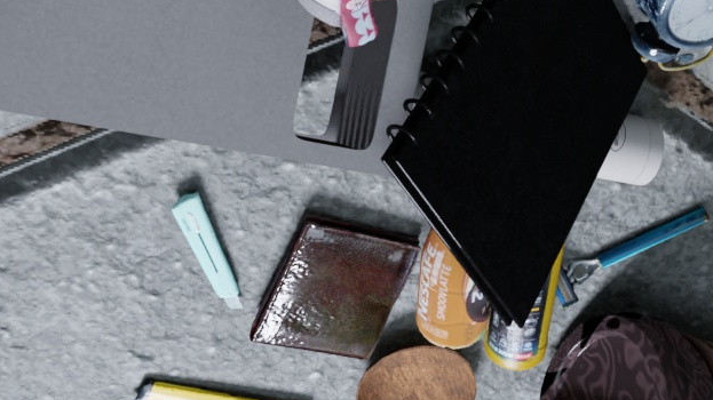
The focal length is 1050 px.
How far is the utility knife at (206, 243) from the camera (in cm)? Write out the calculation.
Opposite edges: (182, 195), (231, 309)
Actual size across the view ≈ 9.2 cm
Apparent size = √((231 - 182)² + (309 - 195)²) = 124 px
Distance from the camera = focal length × actual size / apparent size = 1050 × 9.2 / 124 = 77.9 cm
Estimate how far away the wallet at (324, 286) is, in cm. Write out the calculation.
Opposite edges: (358, 225), (312, 351)
Actual size across the view ≈ 10.5 cm
Apparent size = √((358 - 312)² + (351 - 225)²) = 134 px
Distance from the camera = focal length × actual size / apparent size = 1050 × 10.5 / 134 = 82.3 cm
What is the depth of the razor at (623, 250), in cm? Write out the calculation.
Opposite edges: (556, 294), (701, 204)
Actual size across the view ≈ 14.2 cm
Apparent size = √((701 - 556)² + (294 - 204)²) = 171 px
Distance from the camera = focal length × actual size / apparent size = 1050 × 14.2 / 171 = 87.2 cm
